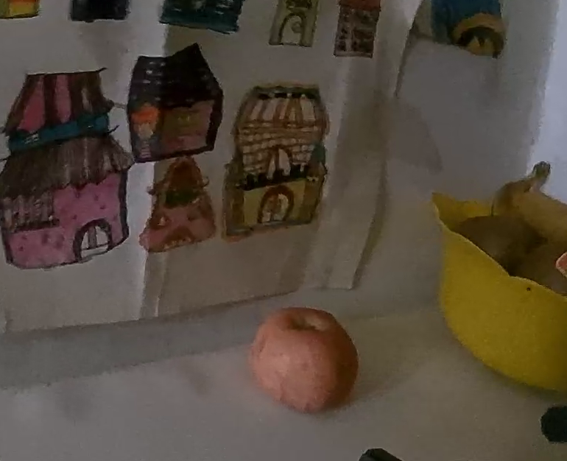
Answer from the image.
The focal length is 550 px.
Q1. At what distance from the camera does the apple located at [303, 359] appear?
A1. Roughly 32.2 cm from the viewpoint.

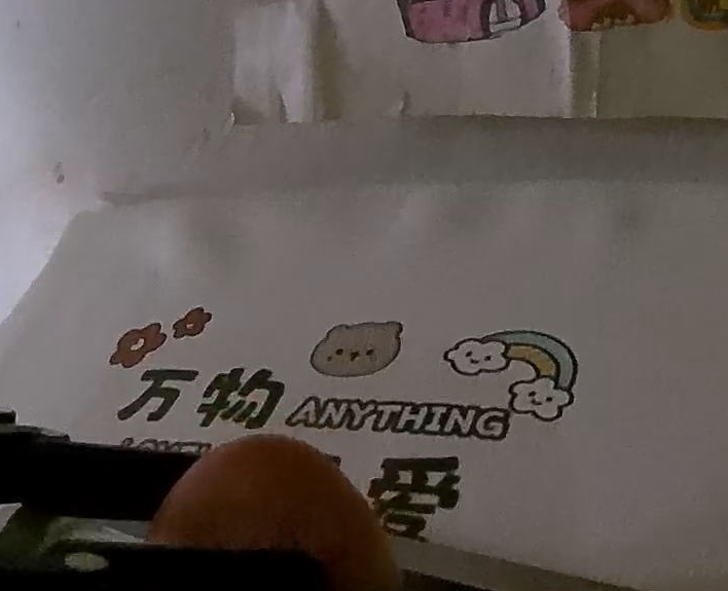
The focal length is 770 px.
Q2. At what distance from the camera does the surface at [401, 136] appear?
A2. Roughly 40.1 cm from the viewpoint.

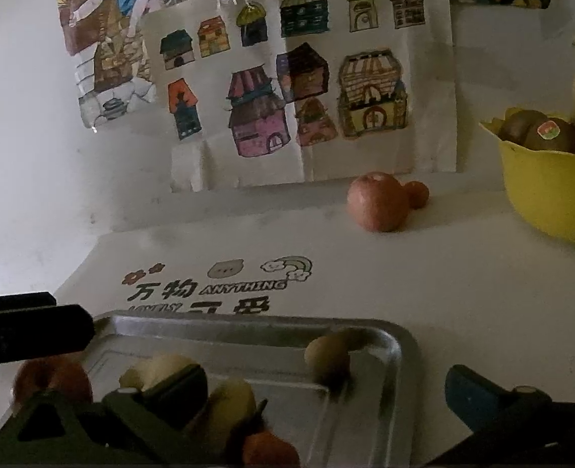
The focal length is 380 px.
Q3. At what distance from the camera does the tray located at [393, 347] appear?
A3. Roughly 22.2 cm from the viewpoint.

